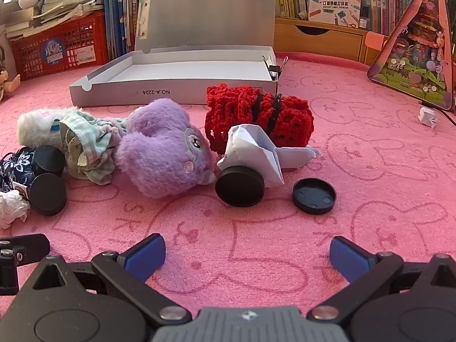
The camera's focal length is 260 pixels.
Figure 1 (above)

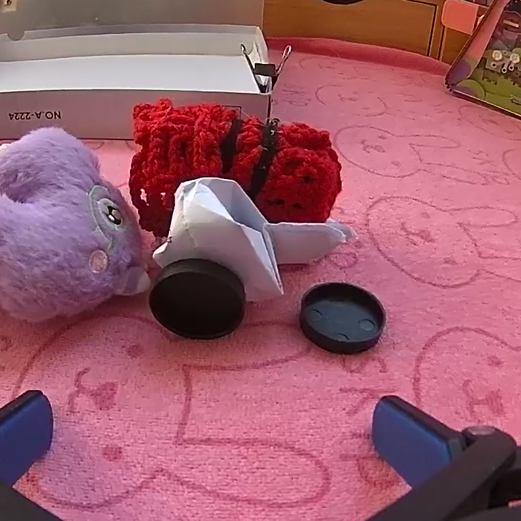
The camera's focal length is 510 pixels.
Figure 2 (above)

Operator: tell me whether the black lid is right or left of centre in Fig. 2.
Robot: right
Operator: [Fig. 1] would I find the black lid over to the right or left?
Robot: right
